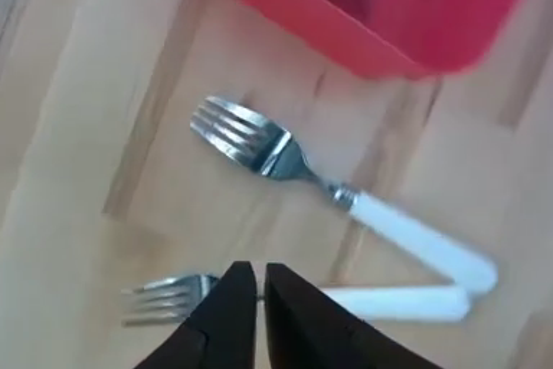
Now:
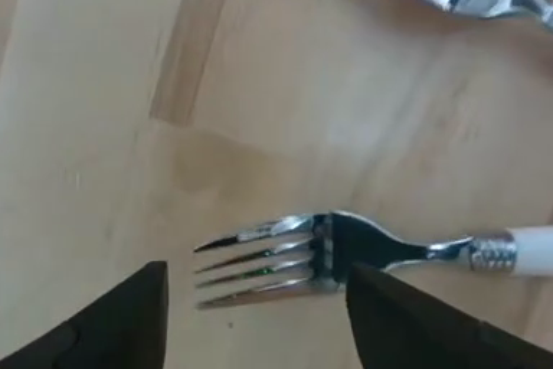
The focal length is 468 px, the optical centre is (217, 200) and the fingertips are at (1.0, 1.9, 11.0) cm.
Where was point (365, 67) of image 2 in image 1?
[223, 198]
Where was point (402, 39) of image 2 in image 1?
[245, 185]
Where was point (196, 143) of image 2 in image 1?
[129, 231]
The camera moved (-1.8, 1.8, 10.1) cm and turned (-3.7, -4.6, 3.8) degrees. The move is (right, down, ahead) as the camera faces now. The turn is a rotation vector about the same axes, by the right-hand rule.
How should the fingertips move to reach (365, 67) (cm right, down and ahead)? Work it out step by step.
Match in image 1: (223, 198)
Lens distortion: small
Without the rotation = (223, 198) rotated by (3.7, 4.6, -3.8) degrees = (260, 166)
Shift in x = 260 - 365 = -105 px
Pixels from centre = 260 - 217 = 43 px
Depth = (focal length * move right - pixels from centre * move ahead) / shift = (468 * (-1.8) - 43 * 10.1) / (-105) = (-842.4 - 434.3) / (-105) = -1276.7 / (-105) = 12.2 cm
Right of the camera = (x - centre x) * depth / focal length = (365 - 217) * 12.2 / 468 = 3.9 cm
Down from the camera = (y - centre y) * depth / focal length = (67 - 200) * 12.2 / 468 = -3.5 cm
Offset = (right, down, depth) - fingertips = (3.9, -3.5, 12.2) - (1.0, 1.9, 11.0) = (2.9, -5.4, 1.2) cm
Between the fingers? no
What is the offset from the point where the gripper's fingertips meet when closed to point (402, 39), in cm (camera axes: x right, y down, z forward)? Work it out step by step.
Match in image 1: (245, 185)
Lens distortion: small
Without the rotation = (245, 185) rotated by (3.7, 4.6, -3.8) degrees = (281, 151)
Shift in x = 281 - 402 = -121 px
Pixels from centre = 281 - 217 = 64 px
Depth = (focal length * move right - pixels from centre * move ahead) / shift = (468 * (-1.8) - 64 * 10.1) / (-121) = (-842.4 - 646.4) / (-121) = -1488.8 / (-121) = 12.3 cm
Right of the camera = (x - centre x) * depth / focal length = (402 - 217) * 12.3 / 468 = 4.9 cm
Down from the camera = (y - centre y) * depth / focal length = (39 - 200) * 12.3 / 468 = -4.2 cm
Offset = (right, down, depth) - fingertips = (4.9, -4.2, 12.3) - (1.0, 1.9, 11.0) = (3.9, -6.1, 1.3) cm
Between the fingers? no
